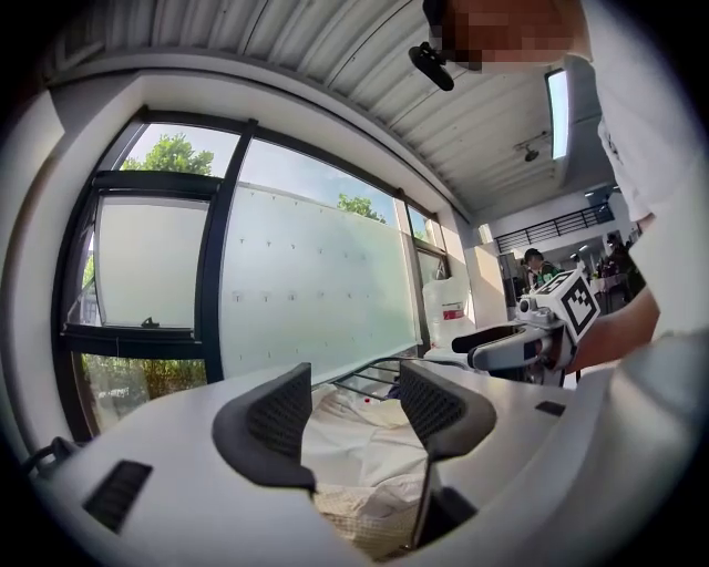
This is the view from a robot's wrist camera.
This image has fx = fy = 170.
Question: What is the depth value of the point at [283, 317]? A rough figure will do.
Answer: 0.88 metres

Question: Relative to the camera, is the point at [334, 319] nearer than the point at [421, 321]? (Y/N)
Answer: Y

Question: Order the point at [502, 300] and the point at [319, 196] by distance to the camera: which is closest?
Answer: the point at [319, 196]

